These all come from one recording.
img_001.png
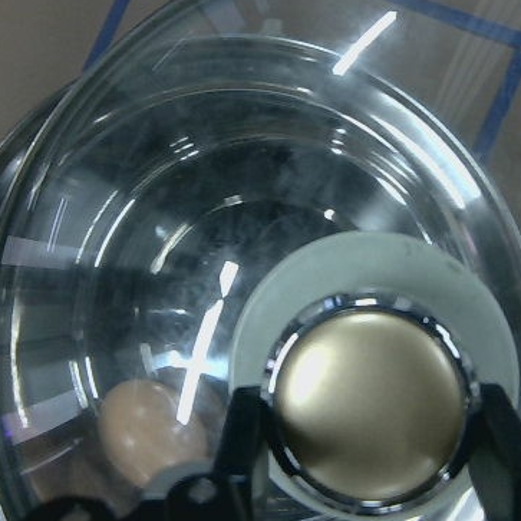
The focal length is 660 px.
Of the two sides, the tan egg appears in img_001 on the left.
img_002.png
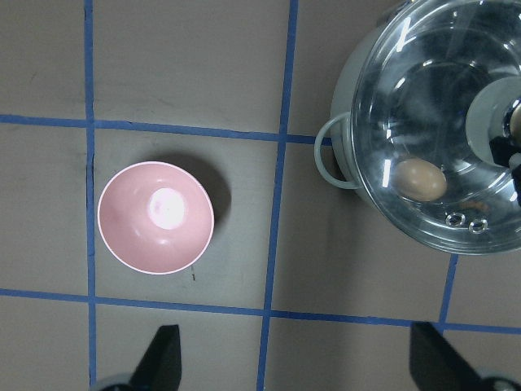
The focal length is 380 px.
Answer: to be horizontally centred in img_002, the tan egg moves left.
